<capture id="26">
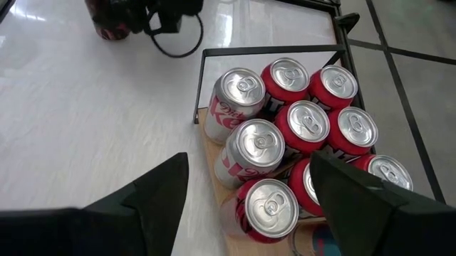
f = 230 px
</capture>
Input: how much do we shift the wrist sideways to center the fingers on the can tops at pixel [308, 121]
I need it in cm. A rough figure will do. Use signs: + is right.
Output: 8
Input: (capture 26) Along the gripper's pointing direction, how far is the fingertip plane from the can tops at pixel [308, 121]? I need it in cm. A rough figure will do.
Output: 16
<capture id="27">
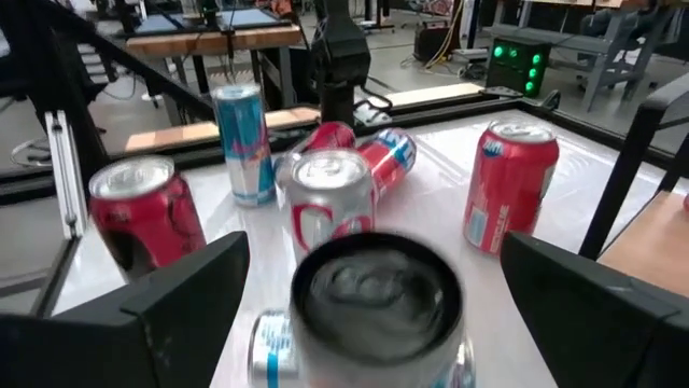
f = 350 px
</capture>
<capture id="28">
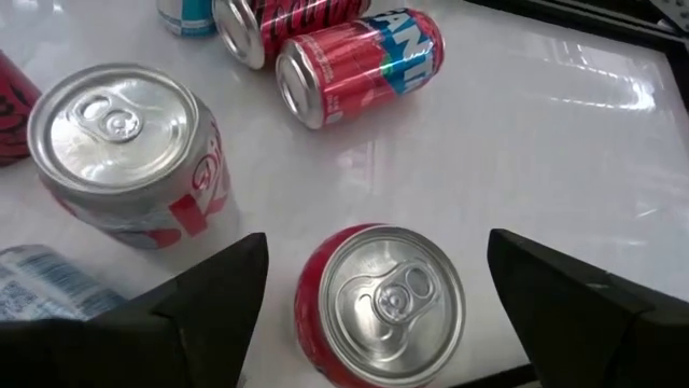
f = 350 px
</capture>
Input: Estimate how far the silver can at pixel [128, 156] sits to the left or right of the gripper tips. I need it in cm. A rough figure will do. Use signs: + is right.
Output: -8
